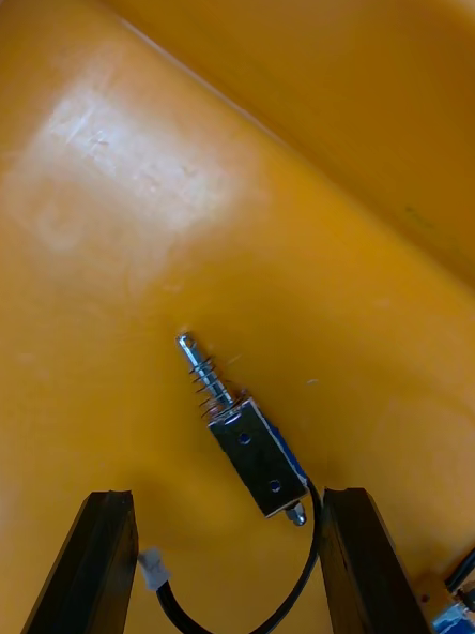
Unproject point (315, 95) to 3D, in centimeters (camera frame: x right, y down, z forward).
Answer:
(1.8, -5.0, 9.3)

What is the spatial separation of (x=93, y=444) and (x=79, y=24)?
12.0cm

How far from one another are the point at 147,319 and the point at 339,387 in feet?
0.197

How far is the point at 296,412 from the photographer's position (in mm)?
126

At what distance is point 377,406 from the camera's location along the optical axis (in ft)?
0.417

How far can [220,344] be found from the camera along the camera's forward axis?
12.3cm

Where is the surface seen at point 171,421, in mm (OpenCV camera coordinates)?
(-19, 30, 123)

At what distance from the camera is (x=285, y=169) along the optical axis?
12.0 centimetres

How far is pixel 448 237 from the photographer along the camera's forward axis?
111 mm

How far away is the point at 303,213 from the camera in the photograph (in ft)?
0.399

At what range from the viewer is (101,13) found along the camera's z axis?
0.372 ft

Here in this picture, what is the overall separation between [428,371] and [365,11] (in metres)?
0.097

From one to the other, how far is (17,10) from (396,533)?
0.188m

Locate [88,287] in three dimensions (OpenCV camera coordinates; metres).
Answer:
(-0.043, -0.008, 0.119)

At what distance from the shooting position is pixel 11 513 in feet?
0.401

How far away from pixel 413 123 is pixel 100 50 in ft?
0.290

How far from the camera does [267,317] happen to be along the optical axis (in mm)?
123

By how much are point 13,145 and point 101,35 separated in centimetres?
3.9
